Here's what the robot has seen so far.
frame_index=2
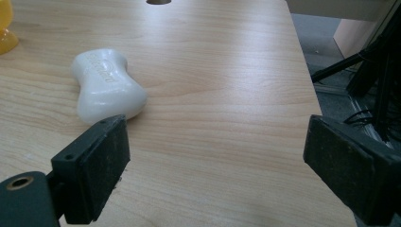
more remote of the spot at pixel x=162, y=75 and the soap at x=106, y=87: the spot at pixel x=162, y=75
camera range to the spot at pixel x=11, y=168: 5.3 inches
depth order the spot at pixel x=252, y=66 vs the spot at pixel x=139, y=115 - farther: the spot at pixel x=252, y=66
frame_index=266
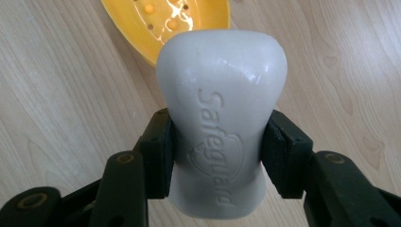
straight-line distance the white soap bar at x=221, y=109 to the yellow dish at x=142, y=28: 4.8 inches
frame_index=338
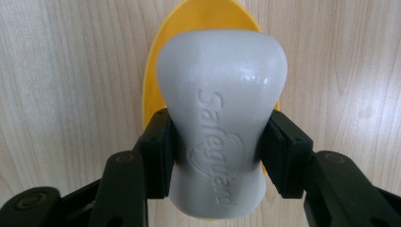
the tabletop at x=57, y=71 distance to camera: 5.7 inches
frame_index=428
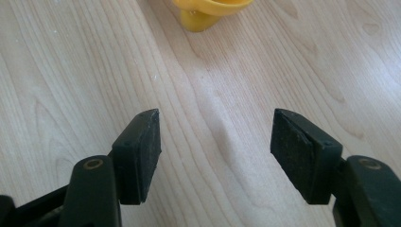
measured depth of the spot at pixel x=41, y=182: 5.9 inches
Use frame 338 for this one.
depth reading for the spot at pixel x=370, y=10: 6.8 inches
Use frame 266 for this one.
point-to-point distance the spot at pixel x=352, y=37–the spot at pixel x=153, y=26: 7.5 inches
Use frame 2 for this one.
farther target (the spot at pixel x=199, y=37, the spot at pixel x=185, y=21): the spot at pixel x=185, y=21
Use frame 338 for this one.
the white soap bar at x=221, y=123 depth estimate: 3.1 inches
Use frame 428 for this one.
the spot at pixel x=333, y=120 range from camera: 6.7 inches
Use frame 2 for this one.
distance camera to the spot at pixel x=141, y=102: 6.2 inches
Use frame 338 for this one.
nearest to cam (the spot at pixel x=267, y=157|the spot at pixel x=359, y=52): the spot at pixel x=267, y=157
